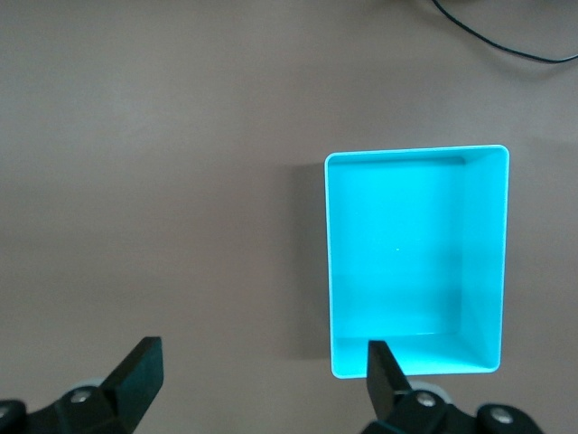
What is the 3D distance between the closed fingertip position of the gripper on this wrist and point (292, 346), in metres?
0.473

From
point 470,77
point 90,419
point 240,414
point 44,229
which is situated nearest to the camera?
point 90,419

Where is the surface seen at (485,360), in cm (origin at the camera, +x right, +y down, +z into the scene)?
(29.1, 21.2, 51.9)

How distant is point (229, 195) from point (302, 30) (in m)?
0.281

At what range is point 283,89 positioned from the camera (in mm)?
548

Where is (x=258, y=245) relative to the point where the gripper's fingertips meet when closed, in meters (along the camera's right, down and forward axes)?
(-0.043, -0.015, 0.420)

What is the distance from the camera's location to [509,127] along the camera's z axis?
550 millimetres

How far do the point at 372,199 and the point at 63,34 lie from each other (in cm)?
55.1

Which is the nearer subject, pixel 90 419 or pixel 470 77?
pixel 90 419

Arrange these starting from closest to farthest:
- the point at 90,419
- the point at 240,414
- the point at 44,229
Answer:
the point at 90,419 → the point at 44,229 → the point at 240,414

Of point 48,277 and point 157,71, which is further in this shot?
point 48,277

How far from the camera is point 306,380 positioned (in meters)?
0.616

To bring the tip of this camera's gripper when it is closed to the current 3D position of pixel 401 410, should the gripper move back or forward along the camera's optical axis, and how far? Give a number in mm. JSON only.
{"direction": "back", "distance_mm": 64}

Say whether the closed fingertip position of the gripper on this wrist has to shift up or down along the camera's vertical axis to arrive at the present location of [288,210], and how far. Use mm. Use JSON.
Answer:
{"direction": "up", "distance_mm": 73}

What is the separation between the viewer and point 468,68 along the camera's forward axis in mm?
539

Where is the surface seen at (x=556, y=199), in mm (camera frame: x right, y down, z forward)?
(433, -31, 564)

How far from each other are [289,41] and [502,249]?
0.436 metres

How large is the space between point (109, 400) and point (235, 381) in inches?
21.97

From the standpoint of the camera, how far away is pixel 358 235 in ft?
1.892

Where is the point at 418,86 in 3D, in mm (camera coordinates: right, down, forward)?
(199, -207, 544)

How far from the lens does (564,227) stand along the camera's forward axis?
0.570 meters

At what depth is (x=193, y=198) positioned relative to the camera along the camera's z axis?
57.4 cm

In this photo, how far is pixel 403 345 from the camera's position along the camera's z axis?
57.8 cm

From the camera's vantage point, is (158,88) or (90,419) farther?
(158,88)

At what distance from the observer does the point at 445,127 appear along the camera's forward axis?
552mm

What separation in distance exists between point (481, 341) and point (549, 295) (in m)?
0.163

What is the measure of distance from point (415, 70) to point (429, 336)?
1.440 feet
